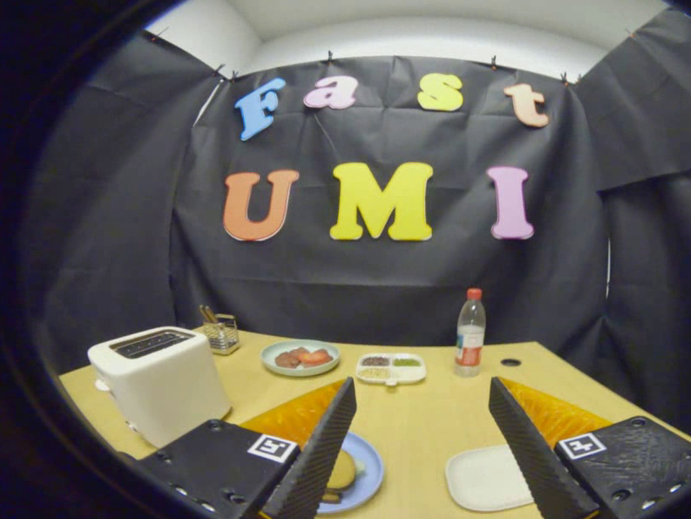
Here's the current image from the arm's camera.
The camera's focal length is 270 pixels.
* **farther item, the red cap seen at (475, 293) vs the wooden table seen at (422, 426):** red cap
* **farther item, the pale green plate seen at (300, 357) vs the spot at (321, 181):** spot at (321, 181)
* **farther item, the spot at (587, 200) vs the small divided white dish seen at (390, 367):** spot at (587, 200)
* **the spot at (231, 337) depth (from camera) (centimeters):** 72.6
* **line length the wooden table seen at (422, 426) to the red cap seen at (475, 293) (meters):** 0.336
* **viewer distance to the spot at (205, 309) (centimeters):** 63.9
